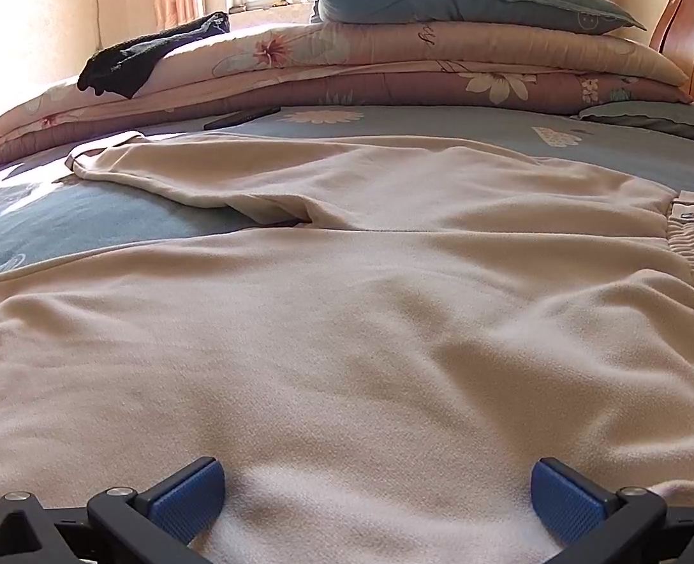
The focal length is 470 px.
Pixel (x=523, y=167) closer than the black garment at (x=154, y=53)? yep
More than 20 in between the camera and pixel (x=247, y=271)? nope
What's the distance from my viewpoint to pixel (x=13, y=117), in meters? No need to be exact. approximately 1.09 m
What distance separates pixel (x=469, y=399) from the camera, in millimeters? approximately 166 mm
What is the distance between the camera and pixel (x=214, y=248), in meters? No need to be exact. approximately 0.30 m
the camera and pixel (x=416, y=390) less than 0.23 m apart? yep
